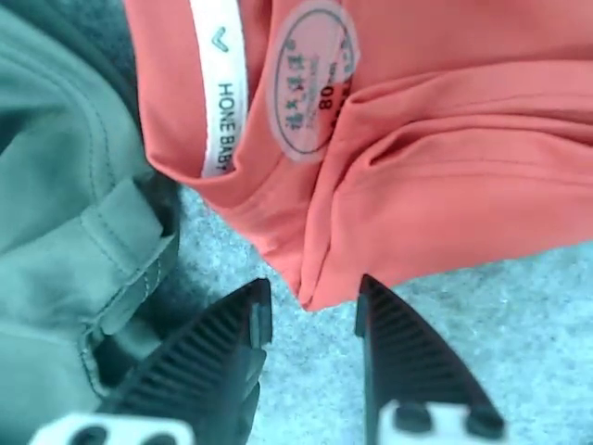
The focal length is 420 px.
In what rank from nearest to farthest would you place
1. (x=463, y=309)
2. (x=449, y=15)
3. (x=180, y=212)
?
(x=449, y=15) < (x=180, y=212) < (x=463, y=309)

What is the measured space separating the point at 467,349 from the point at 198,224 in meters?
0.140

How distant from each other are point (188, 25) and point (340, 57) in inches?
1.43

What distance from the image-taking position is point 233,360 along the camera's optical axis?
9.5 centimetres

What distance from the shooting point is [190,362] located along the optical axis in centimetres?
9.3

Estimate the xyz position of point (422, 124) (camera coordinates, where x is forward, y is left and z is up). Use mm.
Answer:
(119, -36, 28)

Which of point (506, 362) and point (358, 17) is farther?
point (506, 362)

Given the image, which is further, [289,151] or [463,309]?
[463,309]

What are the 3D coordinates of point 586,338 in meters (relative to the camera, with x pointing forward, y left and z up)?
(0.203, -0.141, -0.056)

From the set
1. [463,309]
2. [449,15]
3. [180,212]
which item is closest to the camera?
[449,15]

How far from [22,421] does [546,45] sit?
191mm

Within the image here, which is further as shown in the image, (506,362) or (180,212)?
(506,362)

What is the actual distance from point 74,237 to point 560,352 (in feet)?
0.725

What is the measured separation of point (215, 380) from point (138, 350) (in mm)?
66

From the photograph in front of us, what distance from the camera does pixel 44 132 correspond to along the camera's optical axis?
118 mm

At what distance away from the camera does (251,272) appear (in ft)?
0.556

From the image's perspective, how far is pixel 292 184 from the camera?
12.0 cm

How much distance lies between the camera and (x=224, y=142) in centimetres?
10.8

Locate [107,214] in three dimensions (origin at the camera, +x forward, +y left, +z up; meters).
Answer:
(0.103, 0.046, 0.002)

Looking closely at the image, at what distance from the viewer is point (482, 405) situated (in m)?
0.078

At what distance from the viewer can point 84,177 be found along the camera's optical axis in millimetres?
110

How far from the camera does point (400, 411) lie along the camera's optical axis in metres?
0.075

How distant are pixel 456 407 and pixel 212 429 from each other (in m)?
0.046
